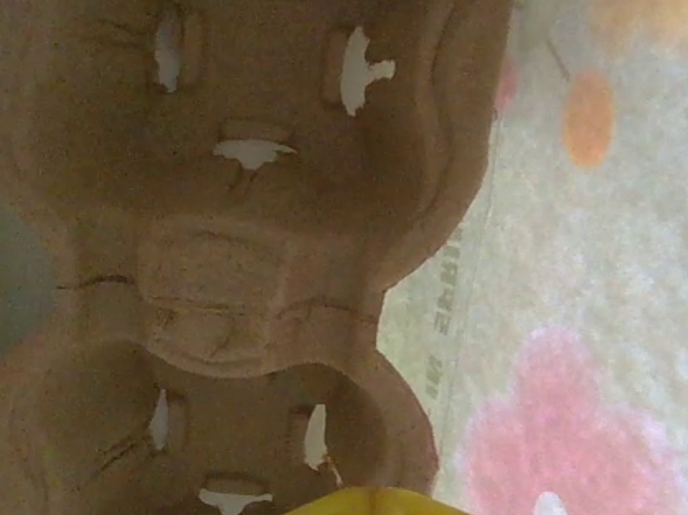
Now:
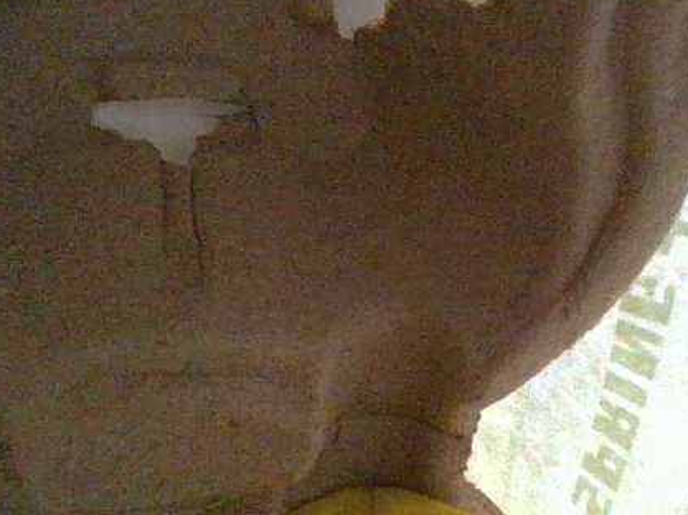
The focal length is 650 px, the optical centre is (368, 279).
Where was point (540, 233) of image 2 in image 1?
[387, 163]
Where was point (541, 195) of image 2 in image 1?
[386, 143]
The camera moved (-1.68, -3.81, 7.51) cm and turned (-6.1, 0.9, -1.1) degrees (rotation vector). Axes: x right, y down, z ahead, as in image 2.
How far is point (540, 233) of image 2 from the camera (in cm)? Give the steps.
In image 1: (387, 163)
Lens distortion: small
Without the rotation = (387, 163) rotated by (6.1, -0.9, 1.1) degrees = (380, 90)
Parallax in x = 380 − 540 = -160 px
Pixels from centre = 380 − 368 = 12 px
Depth = (focal length × move right − pixels from centre × move ahead) / parallax = (650 × (-1.68) − 12 × 7.51) / (-160) = (-1092 − 90.12) / (-160) = -1182.12 / (-160) = 7.4 cm
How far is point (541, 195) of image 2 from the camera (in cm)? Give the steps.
In image 1: (386, 143)
Lens distortion: small
Without the rotation = (386, 143) rotated by (6.1, -0.9, 1.1) degrees = (380, 69)
Parallax in x = 380 − 541 = -161 px
Pixels from centre = 380 − 368 = 12 px
Depth = (focal length × move right − pixels from centre × move ahead) / parallax = (650 × (-1.68) − 12 × 7.51) / (-161) = (-1092 − 90.12) / (-161) = -1182.12 / (-161) = 7.3 cm
